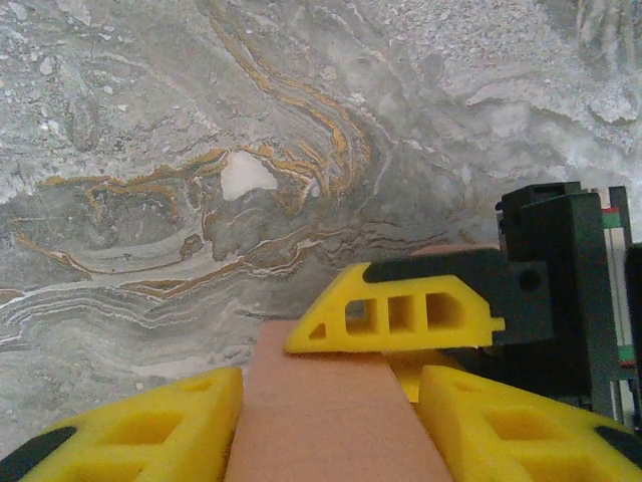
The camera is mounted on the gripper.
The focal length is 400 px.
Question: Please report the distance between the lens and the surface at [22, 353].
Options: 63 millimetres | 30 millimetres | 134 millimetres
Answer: 134 millimetres

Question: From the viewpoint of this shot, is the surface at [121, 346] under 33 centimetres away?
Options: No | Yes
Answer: Yes

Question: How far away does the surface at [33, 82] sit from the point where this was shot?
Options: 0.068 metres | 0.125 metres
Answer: 0.125 metres

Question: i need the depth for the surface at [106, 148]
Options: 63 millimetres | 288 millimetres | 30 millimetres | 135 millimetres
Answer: 135 millimetres

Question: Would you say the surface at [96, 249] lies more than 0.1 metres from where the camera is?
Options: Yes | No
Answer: Yes

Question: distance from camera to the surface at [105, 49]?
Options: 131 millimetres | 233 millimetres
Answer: 131 millimetres

